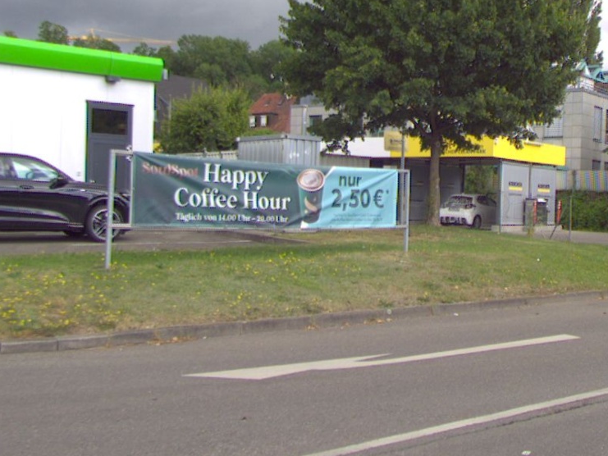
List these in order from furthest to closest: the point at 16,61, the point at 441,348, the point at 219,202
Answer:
the point at 16,61 → the point at 219,202 → the point at 441,348

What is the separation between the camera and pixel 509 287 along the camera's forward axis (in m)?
12.4

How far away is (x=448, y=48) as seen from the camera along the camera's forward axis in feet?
57.5

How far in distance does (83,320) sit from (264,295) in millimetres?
2433

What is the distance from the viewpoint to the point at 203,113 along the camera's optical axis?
997 inches

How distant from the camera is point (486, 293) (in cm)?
1197

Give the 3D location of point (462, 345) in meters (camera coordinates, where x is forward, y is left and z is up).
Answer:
(8.72, -1.73, -1.23)

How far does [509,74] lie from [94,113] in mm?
12870

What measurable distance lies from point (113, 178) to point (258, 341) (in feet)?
12.1

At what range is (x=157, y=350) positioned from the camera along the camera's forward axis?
8.08 metres

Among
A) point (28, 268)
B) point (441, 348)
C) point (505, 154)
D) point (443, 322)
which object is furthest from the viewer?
point (505, 154)

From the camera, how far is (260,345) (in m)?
8.46

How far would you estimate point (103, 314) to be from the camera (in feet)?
29.3

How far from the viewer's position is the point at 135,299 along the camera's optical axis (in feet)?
31.5

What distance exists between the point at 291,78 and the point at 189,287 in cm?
1077

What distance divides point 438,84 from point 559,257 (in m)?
6.44

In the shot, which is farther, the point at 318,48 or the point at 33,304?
the point at 318,48

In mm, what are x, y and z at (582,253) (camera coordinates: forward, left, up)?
(16172, -5683, -512)

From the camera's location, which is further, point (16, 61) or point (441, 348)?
point (16, 61)

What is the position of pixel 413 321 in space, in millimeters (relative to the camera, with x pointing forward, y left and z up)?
(10322, -1416, -1139)

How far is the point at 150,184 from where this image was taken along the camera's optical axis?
11.5m

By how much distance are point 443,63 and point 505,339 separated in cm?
983

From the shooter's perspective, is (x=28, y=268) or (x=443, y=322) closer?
(x=443, y=322)
